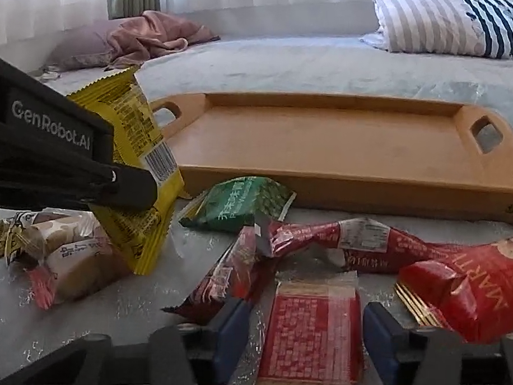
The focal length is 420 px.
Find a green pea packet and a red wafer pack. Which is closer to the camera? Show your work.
Green pea packet: at (225, 207), depth ~ 25.2 cm
Red wafer pack: at (312, 359), depth ~ 12.5 cm
Depths: 12.5 < 25.2
Closer to the camera: red wafer pack
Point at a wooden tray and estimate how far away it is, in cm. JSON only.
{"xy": [365, 154], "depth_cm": 35.6}
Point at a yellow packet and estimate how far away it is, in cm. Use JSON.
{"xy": [116, 98], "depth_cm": 17.8}
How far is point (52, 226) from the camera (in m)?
0.209
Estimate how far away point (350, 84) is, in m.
0.650
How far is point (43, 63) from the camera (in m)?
1.221
